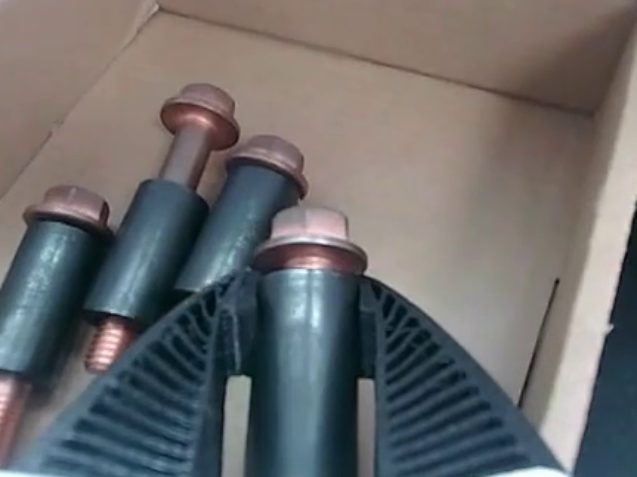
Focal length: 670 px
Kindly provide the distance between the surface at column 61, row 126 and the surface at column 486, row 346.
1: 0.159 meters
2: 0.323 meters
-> 1
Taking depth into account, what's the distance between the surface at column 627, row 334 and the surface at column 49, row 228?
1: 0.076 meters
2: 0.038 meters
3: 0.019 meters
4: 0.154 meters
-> 4
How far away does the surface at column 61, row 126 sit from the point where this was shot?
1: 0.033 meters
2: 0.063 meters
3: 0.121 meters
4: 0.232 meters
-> 4
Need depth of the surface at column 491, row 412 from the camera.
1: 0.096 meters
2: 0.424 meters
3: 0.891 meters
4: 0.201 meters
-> 1
